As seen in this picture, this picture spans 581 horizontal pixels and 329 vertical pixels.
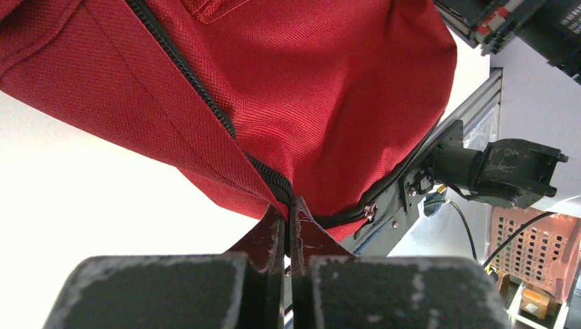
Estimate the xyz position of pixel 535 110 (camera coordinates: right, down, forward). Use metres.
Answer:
(0.509, -0.117, 0.609)

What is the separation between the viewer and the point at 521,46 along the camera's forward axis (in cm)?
57.1

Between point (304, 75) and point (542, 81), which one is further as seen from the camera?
point (542, 81)

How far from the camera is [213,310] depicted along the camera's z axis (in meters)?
0.031

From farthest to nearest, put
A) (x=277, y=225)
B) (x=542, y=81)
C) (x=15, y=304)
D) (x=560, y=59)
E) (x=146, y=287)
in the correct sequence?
(x=542, y=81) → (x=560, y=59) → (x=15, y=304) → (x=277, y=225) → (x=146, y=287)

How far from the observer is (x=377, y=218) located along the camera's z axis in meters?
0.407

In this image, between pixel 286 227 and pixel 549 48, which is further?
pixel 549 48

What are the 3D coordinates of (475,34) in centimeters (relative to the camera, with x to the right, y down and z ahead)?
(14.1, -10.1, 22.5)

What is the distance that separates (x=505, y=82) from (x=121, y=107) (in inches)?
29.25

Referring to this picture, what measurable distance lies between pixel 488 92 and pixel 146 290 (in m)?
0.707

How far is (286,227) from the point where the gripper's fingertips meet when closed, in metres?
0.042

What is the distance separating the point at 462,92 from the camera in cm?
51.4

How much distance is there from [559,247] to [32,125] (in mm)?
941

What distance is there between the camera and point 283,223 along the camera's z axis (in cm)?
10.5

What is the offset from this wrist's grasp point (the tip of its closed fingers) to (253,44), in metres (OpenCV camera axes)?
(-0.023, -0.094, 0.034)

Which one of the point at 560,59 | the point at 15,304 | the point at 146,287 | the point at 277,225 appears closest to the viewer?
the point at 146,287

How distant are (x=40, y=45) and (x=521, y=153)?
0.467 m

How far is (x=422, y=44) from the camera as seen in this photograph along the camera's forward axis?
0.269 meters

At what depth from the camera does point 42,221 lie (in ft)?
0.559

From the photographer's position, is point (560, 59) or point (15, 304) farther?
point (560, 59)

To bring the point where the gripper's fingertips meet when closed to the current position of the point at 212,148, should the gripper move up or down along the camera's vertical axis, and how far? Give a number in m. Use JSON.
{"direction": "up", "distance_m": 0.025}

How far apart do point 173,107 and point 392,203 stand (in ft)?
1.224

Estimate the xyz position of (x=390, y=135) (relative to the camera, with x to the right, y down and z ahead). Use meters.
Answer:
(0.081, -0.025, 0.242)

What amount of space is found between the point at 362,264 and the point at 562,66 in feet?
0.911

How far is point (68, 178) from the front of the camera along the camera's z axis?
0.174 meters

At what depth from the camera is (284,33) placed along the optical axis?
0.198m

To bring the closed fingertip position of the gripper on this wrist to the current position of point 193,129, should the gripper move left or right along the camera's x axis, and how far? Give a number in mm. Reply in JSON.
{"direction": "left", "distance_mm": 37}
